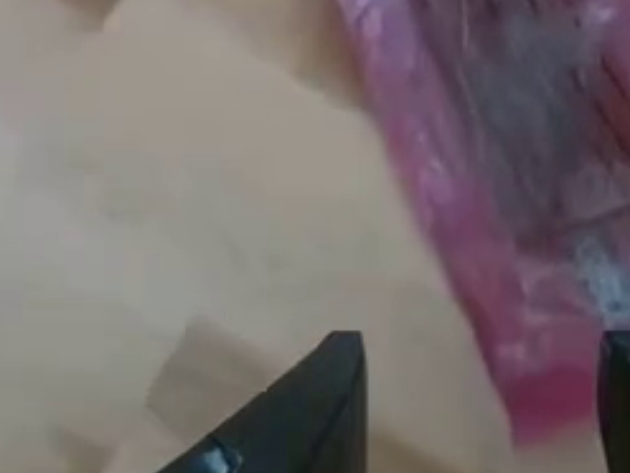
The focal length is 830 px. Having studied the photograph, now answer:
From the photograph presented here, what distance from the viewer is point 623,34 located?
13.8 cm

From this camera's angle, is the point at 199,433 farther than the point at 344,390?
Yes

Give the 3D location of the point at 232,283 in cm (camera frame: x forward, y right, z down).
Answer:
(14.9, -1.4, 0.8)

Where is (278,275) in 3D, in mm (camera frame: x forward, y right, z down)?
(147, -6, 7)

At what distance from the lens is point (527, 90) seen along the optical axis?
14.0 centimetres

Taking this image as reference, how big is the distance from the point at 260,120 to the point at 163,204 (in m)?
0.023

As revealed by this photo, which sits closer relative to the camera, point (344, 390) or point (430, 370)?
point (344, 390)

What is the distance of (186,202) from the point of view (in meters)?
0.153

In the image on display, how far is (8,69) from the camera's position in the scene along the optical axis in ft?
0.537

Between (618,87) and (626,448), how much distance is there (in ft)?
0.224

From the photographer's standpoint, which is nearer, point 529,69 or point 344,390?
point 344,390

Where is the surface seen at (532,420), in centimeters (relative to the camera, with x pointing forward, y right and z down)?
(13.4, 3.6, 3.0)

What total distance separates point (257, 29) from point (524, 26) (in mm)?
49

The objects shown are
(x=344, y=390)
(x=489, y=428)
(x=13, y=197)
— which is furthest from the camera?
(x=13, y=197)

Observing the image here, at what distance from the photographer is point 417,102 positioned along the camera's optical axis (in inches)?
5.68

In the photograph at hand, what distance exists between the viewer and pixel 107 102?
15.9cm

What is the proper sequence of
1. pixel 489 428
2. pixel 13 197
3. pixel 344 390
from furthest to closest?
pixel 13 197, pixel 489 428, pixel 344 390

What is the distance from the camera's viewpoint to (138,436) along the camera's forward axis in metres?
0.147

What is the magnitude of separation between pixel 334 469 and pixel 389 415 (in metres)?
0.064

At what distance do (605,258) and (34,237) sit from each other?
0.101 m

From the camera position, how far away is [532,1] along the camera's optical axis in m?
0.143

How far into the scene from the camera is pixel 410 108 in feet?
0.474
